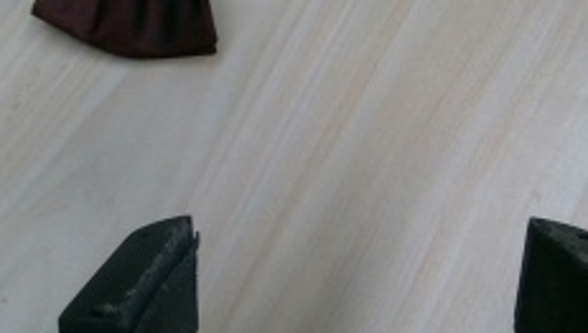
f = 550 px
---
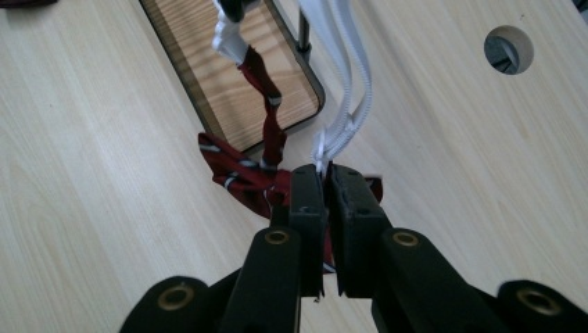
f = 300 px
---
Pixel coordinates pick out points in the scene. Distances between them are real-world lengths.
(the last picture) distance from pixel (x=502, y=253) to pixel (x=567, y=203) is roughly 78 millimetres
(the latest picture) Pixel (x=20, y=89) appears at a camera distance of 258 millimetres.
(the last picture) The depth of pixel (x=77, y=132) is 257 millimetres.
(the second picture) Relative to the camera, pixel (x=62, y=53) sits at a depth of 264 millimetres.
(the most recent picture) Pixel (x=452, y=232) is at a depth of 267 millimetres.
